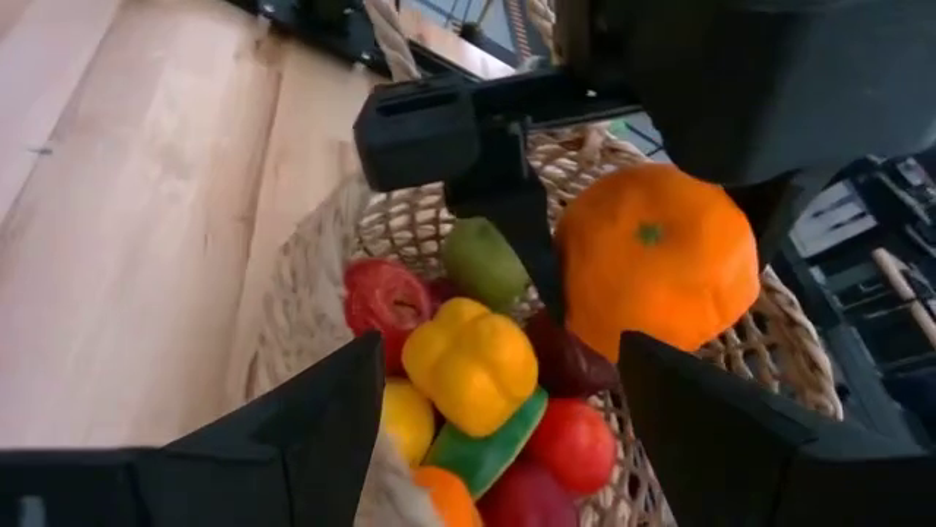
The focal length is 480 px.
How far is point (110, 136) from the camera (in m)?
0.346
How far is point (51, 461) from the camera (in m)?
0.035
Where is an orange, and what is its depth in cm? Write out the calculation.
Position in the image: (660, 262)
Endpoints: (559, 272), (755, 243)
Span in pixels = sqrt((755 - 559)^2 + (272 - 243)^2) = 198 px
Physical span ≈ 6.7 cm
Depth = focal length * physical span / span in pixels = 480 * 6.7 / 198 = 16.2 cm
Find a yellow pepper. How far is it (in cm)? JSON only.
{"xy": [468, 363], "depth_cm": 26.5}
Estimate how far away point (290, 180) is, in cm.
42.0
